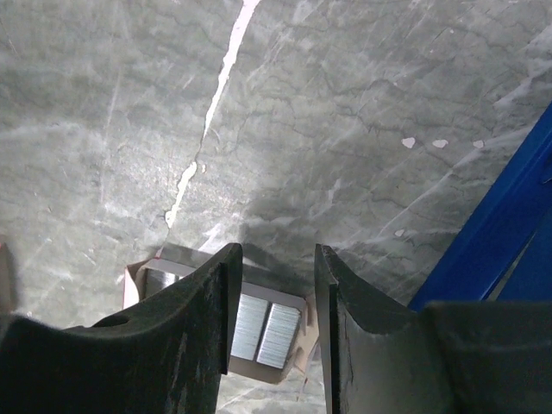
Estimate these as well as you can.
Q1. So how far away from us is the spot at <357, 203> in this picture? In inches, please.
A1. Approximately 5.6 inches

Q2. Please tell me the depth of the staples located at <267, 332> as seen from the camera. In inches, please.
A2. Approximately 6.4 inches

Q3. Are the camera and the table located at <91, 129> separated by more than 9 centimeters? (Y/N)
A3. Y

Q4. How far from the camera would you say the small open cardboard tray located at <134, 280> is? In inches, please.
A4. Approximately 6.2 inches

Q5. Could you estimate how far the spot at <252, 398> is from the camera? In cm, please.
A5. Approximately 18.6 centimeters

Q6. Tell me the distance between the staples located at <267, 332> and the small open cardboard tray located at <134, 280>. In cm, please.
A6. Approximately 6.0 centimeters

